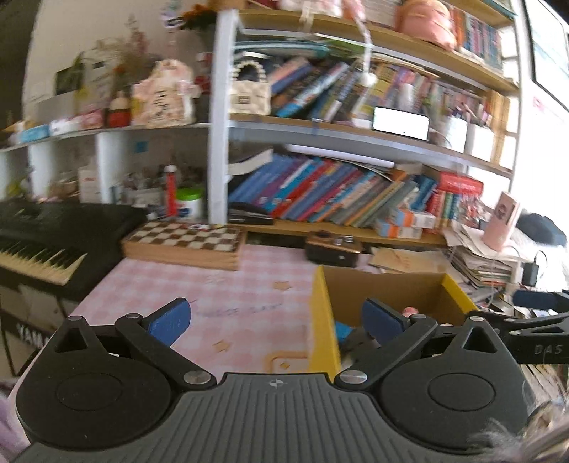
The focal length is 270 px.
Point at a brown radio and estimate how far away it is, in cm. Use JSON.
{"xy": [333, 248], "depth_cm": 61.1}
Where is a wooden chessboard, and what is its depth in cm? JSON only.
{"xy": [185, 242], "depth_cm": 58.1}
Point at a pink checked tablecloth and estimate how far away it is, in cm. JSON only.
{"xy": [213, 285], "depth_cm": 52.2}
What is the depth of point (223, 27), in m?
0.491
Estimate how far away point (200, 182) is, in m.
0.875
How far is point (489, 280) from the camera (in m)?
0.533
